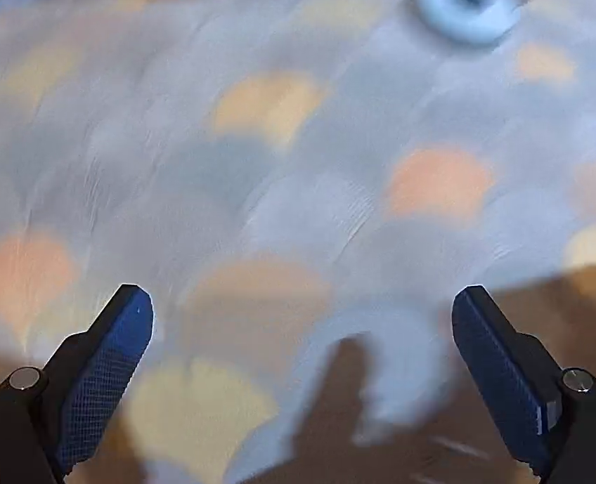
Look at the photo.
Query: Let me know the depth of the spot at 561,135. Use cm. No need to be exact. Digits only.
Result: 21
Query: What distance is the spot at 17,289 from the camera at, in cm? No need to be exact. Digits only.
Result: 15
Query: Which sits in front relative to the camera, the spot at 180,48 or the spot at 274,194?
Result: spot at 274,194
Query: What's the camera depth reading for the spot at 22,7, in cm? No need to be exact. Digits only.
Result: 25
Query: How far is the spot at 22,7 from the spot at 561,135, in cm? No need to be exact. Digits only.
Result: 39
